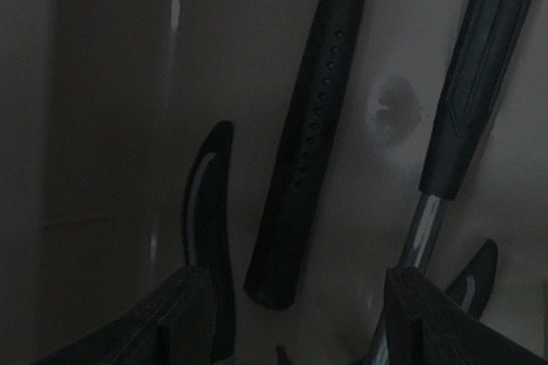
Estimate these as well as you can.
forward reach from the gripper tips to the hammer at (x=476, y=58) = 2.9 inches
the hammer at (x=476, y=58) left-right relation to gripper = Right
